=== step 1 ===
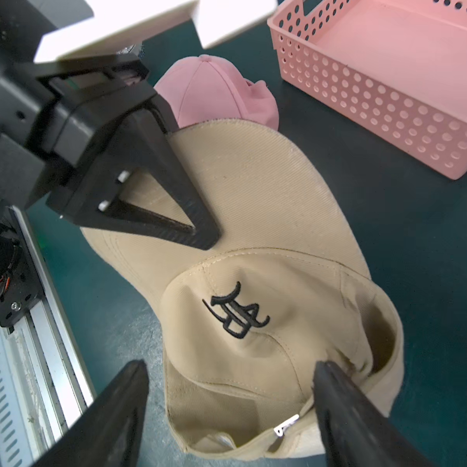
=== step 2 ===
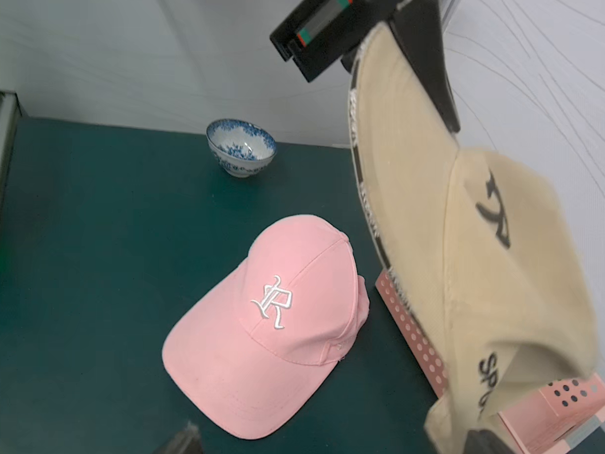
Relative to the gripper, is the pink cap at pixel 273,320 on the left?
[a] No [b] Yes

b

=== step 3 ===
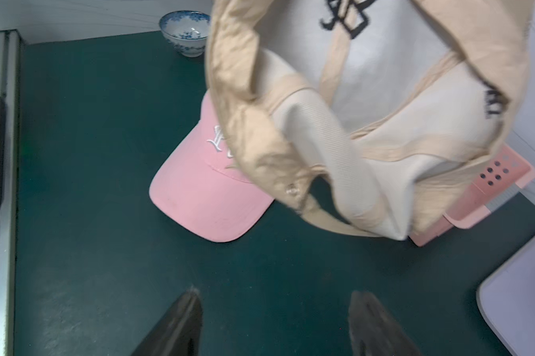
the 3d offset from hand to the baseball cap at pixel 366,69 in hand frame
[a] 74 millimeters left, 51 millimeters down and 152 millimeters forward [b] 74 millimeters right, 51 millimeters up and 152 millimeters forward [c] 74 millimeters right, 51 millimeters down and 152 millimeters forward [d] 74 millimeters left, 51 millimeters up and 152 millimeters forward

b

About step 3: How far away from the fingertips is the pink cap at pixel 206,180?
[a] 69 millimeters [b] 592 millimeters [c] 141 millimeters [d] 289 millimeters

d

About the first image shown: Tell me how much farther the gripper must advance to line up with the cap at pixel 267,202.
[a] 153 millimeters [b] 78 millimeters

b

